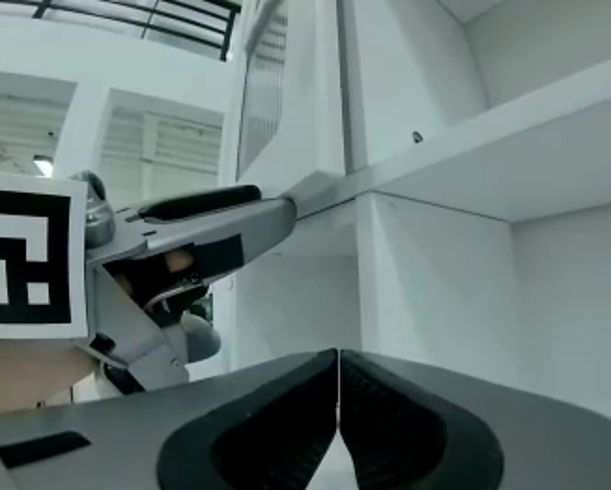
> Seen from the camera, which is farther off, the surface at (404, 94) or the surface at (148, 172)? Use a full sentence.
From the camera's viewpoint, the farther of the surface at (404, 94) and the surface at (148, 172) is the surface at (148, 172).
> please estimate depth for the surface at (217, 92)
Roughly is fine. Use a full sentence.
From the lens, the surface at (217, 92) is about 178 cm away.
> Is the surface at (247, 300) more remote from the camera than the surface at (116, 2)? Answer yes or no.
No.
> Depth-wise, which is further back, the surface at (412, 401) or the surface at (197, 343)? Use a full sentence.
Of the pair the surface at (412, 401) and the surface at (197, 343), the one farther out is the surface at (197, 343).
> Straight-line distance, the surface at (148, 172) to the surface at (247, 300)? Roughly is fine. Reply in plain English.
Straight-line distance, the surface at (148, 172) to the surface at (247, 300): 311 cm.
